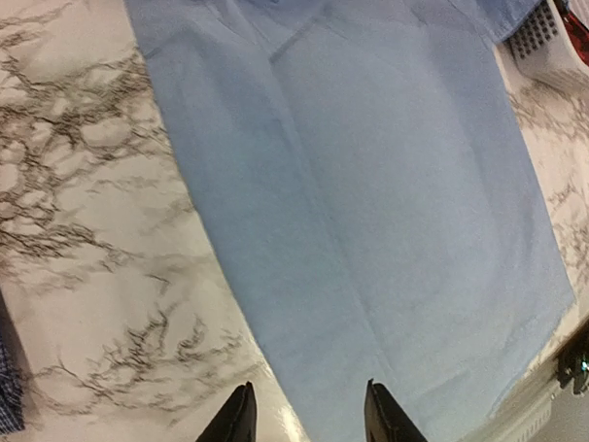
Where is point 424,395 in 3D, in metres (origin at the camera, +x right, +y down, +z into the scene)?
(0.124, 0.168, 0.267)

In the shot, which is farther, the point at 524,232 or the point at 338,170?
the point at 524,232

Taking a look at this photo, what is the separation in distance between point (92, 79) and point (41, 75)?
5.0cm

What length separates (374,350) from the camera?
0.832ft

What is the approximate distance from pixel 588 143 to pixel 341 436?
23.50 inches

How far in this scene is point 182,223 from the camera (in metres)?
0.221

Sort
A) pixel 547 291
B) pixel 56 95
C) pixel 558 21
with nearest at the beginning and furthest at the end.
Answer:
pixel 56 95
pixel 558 21
pixel 547 291

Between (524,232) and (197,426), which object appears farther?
(524,232)

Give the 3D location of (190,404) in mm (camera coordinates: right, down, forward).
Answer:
(-79, 137, 212)

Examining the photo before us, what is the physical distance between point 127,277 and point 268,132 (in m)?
0.147

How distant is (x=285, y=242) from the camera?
239 millimetres

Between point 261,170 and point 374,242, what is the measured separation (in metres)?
0.106

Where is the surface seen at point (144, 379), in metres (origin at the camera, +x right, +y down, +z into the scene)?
(-0.111, 0.115, 0.204)

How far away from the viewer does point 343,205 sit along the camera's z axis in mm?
254

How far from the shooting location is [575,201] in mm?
368

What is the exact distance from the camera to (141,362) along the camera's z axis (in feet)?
0.672

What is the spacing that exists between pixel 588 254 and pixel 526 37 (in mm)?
346

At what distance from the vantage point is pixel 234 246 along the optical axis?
0.748ft

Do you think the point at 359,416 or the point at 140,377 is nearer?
the point at 140,377

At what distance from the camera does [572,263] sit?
0.356 meters

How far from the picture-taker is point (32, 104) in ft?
0.626

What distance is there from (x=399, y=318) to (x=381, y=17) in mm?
293

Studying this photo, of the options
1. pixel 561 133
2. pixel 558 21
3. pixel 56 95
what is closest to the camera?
pixel 56 95
